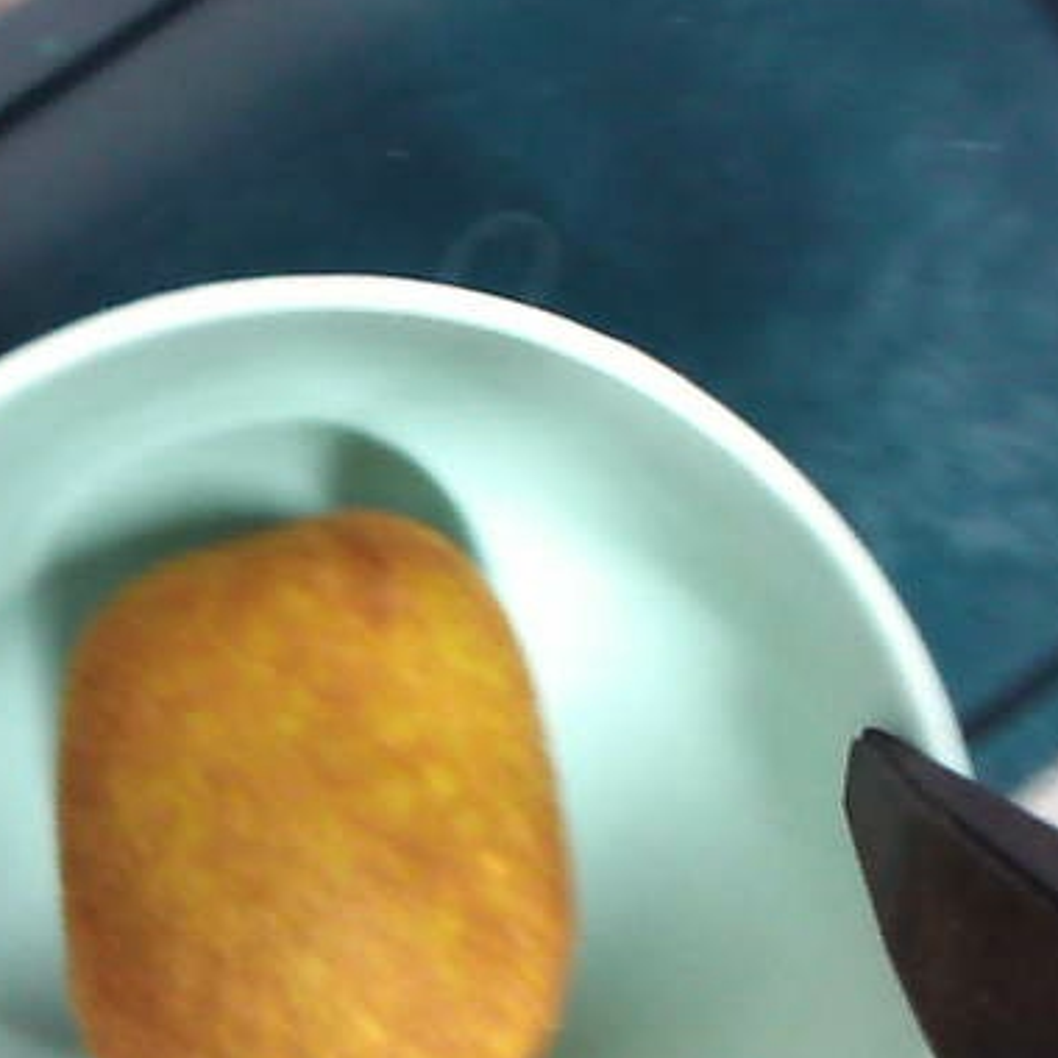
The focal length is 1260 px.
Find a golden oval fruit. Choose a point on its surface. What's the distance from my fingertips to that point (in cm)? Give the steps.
Where the fingertips would meet: pixel (396, 772), depth ≈ 12.3 cm
Golden oval fruit: pixel (313, 817), depth ≈ 12.5 cm
Ahead = object depth − fingertip depth = 12.5 − 12.3 = 0.2 cm
Right of the fingertips ≈ -0.8 cm
Down from the fingertips ≈ 0.5 cm
Total distance = √(ahead² + right² + down²) = √(0.2² + (-0.8)² + 0.5²) = 1.0 cm
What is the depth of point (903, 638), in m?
0.123
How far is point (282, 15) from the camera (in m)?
0.172
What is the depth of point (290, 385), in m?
0.156
